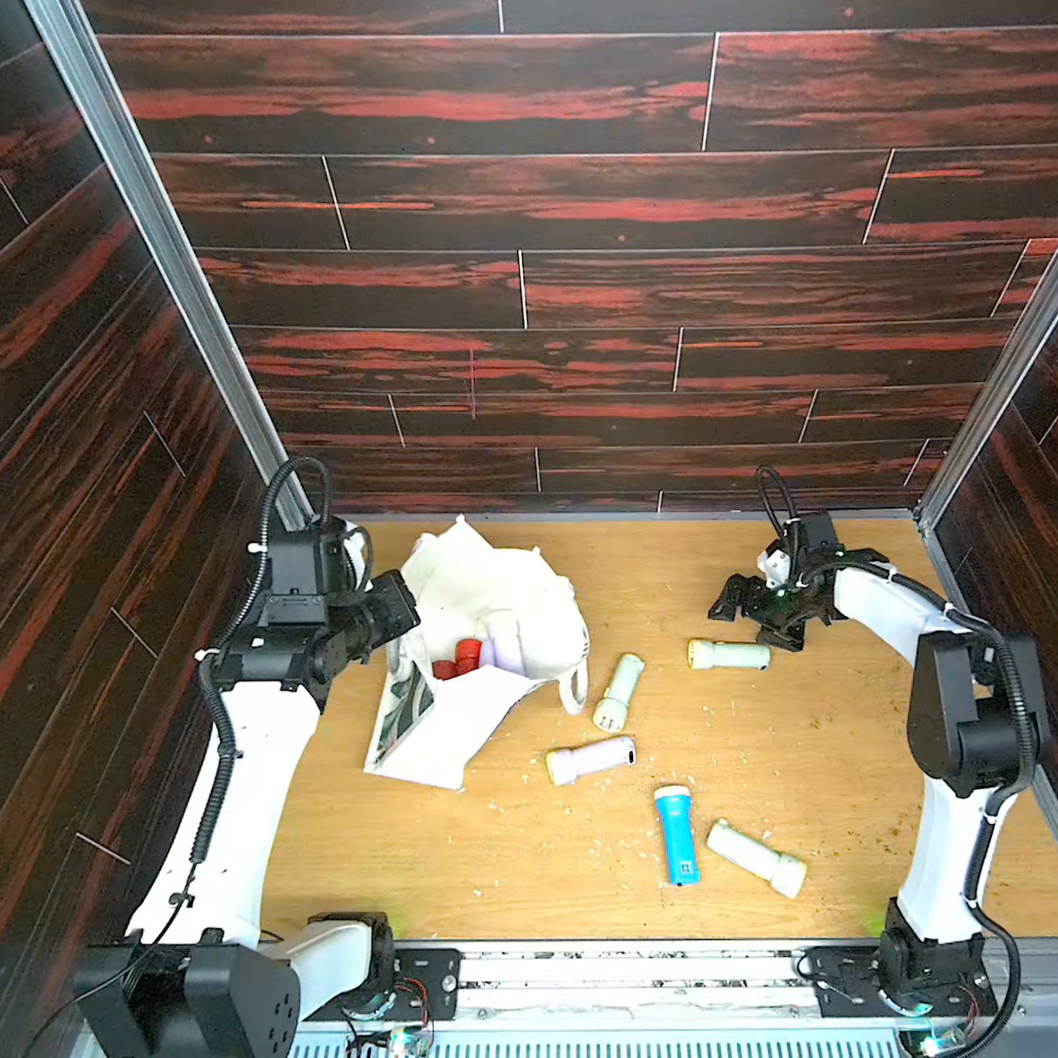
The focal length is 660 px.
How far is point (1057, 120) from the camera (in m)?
0.756
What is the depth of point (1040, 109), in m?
0.748
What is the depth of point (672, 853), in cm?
83.0
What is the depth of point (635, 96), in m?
0.728
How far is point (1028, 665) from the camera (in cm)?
55.4
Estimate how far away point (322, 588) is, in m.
0.578
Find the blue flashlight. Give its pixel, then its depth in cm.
(675, 813), 84.6 cm
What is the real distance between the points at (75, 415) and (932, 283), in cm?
107.5
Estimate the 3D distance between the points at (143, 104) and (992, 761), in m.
1.114
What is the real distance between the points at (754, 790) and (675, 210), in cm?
76.6
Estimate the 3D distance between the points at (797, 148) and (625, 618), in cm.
67.1
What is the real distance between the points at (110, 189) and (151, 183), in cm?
4.6
